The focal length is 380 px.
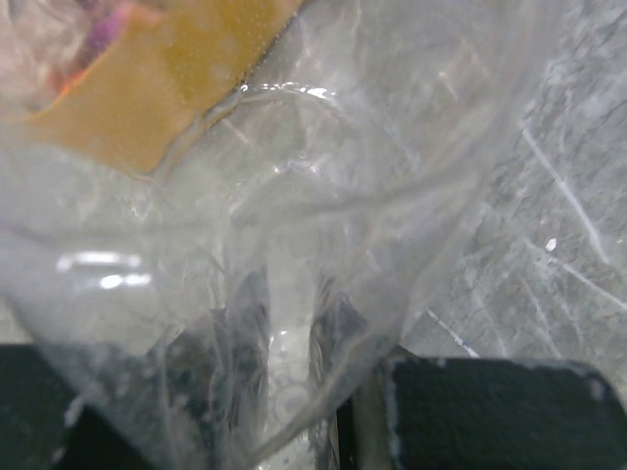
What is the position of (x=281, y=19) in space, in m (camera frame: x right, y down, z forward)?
(-0.024, -0.174, 0.303)

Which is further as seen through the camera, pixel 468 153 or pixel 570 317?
pixel 468 153

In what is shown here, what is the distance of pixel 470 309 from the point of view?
0.802 feet

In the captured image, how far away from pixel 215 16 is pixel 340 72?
0.104m

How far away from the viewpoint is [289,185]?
29.7 cm

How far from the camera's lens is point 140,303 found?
29.7 centimetres

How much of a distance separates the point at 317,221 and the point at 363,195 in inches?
1.54

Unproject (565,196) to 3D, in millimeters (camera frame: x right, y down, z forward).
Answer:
(164, -27, 246)

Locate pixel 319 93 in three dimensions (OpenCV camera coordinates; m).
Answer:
(0.006, -0.115, 0.305)

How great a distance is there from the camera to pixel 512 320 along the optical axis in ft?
0.781

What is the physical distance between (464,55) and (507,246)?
5.89 inches

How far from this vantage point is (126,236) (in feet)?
1.045

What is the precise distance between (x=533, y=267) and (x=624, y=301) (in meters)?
0.052

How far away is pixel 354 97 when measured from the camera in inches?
11.71

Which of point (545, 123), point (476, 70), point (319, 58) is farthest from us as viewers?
point (319, 58)

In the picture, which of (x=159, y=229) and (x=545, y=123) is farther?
(x=159, y=229)

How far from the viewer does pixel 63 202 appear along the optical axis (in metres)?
0.329

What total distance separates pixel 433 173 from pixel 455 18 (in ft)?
0.413

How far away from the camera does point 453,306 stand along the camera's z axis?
0.247 metres

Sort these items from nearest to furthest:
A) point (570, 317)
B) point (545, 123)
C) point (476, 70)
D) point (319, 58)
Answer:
point (570, 317) → point (545, 123) → point (476, 70) → point (319, 58)

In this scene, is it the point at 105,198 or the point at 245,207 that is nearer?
the point at 245,207

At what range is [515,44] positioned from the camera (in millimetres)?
278

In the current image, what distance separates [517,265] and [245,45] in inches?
9.75
